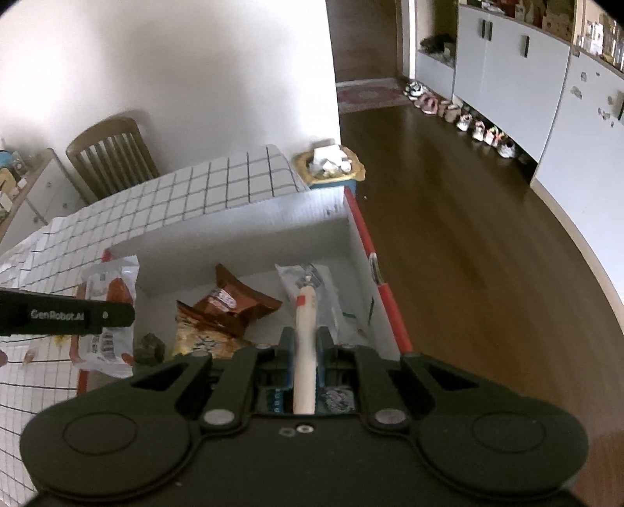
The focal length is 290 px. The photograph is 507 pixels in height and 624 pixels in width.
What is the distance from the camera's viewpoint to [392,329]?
0.188 m

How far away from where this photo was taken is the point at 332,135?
3.960ft

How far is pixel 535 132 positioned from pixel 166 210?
6.074 feet

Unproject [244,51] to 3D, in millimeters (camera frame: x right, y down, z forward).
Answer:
(-226, -779, 827)

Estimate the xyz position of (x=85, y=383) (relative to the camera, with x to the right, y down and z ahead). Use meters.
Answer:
(-0.197, 0.105, 0.188)

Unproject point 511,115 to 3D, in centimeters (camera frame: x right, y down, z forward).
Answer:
(128.4, -94.3, 130.3)

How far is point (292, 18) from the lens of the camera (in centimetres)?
75.2

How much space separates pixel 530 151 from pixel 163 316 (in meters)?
1.938

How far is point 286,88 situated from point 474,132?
1.473 m

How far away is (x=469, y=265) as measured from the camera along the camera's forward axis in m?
1.148

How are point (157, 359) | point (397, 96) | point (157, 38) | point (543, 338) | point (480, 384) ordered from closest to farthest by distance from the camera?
1. point (480, 384)
2. point (157, 359)
3. point (157, 38)
4. point (543, 338)
5. point (397, 96)

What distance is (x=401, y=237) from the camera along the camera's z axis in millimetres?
1285

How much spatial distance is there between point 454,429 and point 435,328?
1.087 meters

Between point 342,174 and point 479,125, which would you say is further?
point 479,125

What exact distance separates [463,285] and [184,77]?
1.389 metres

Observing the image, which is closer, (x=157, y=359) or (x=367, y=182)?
(x=157, y=359)

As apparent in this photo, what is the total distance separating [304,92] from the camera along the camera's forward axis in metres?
1.015

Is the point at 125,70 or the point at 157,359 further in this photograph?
the point at 125,70

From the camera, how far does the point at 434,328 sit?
101.2 centimetres

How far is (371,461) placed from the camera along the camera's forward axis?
44 mm

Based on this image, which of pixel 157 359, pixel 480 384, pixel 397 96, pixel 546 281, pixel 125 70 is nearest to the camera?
pixel 480 384

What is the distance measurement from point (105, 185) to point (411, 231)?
4.800 feet

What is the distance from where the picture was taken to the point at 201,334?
225mm
